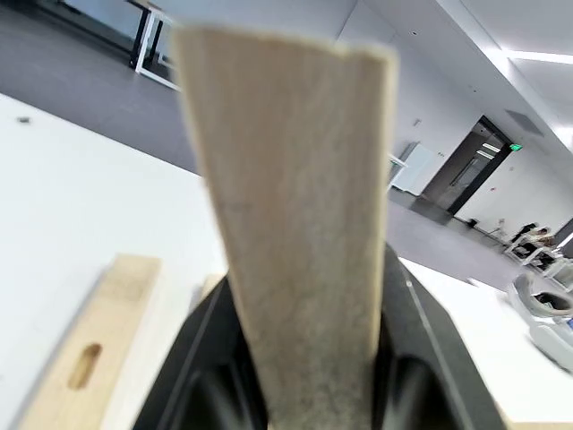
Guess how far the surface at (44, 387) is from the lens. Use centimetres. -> 15.9 cm
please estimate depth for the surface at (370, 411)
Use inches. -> 2.4 in
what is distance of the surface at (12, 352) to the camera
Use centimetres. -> 16.5 cm
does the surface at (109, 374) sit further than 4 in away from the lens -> yes
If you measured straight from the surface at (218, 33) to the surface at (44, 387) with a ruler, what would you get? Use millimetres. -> 221 mm
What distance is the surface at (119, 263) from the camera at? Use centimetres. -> 25.5 cm
